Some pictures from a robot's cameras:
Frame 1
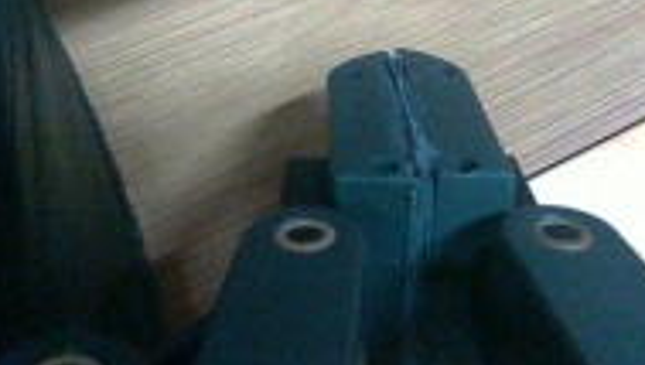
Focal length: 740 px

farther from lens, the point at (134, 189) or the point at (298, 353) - The point at (134, 189)
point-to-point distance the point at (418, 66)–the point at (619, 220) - 4.2 centimeters
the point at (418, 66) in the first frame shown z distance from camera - 9.4 centimeters
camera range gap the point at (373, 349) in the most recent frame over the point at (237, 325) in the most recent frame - 2.3 centimeters
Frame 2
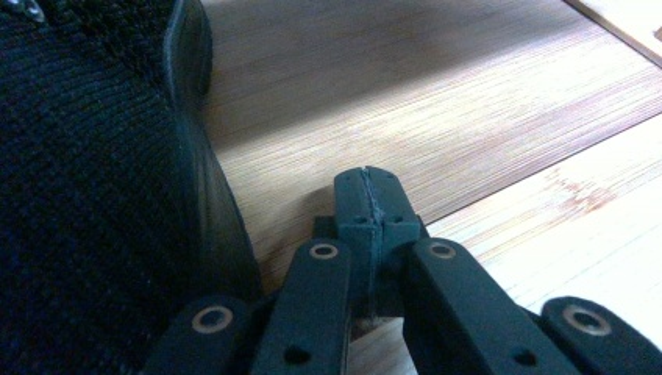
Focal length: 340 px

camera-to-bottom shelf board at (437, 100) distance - 14.2 centimeters
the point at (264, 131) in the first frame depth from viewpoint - 11.8 centimeters
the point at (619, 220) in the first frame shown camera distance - 11.2 centimeters
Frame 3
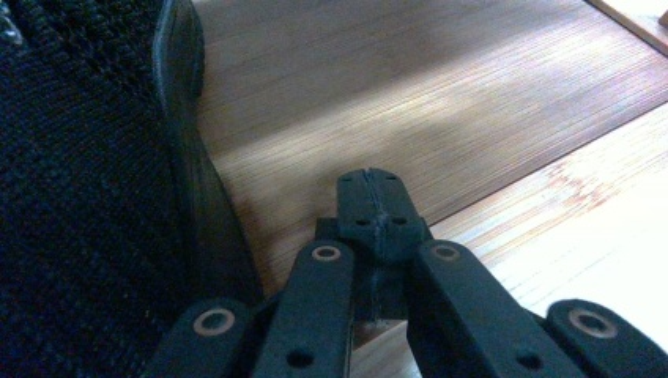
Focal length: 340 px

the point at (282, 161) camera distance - 12.7 centimeters
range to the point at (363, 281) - 7.9 centimeters
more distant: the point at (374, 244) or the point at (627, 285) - The point at (627, 285)
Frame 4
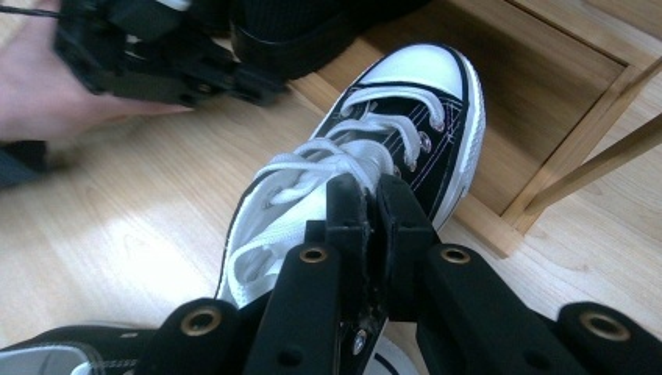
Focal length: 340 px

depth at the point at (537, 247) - 24.6 centimeters
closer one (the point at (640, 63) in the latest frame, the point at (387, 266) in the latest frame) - The point at (387, 266) in the latest frame
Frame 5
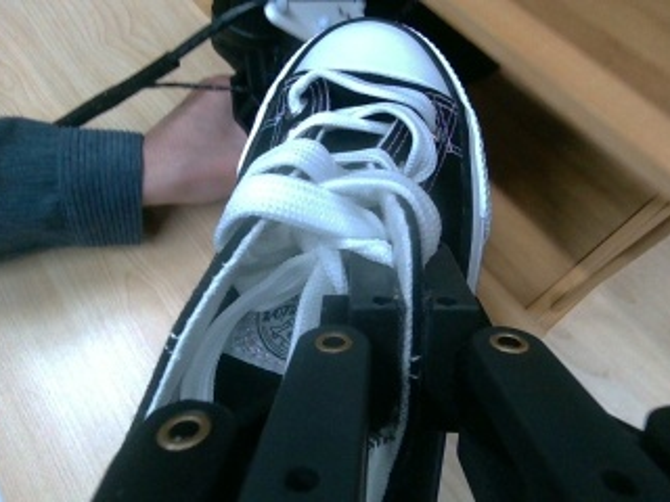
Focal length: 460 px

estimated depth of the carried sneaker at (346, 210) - 9.7 centimeters
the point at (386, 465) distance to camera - 8.4 centimeters
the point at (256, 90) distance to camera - 26.5 centimeters
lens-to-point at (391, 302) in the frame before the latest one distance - 8.3 centimeters
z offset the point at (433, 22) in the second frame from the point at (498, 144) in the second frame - 3.7 centimeters
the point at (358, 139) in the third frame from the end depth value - 13.1 centimeters
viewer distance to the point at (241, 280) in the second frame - 8.6 centimeters
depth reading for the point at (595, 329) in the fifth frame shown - 31.6 centimeters
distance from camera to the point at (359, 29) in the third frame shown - 16.0 centimeters
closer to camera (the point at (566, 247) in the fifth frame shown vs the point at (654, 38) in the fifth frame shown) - The point at (654, 38) in the fifth frame shown
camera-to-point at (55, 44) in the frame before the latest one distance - 18.1 centimeters
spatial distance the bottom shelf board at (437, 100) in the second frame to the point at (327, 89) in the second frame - 4.7 centimeters
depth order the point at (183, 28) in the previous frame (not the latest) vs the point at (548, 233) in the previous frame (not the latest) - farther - The point at (548, 233) in the previous frame (not the latest)
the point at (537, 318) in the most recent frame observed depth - 31.0 centimeters
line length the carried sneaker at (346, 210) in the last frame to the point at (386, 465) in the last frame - 5.1 centimeters
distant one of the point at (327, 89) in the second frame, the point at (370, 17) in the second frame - The point at (370, 17) in the second frame
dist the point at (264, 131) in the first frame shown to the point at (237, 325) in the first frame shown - 6.1 centimeters
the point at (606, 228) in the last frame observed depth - 34.2 centimeters
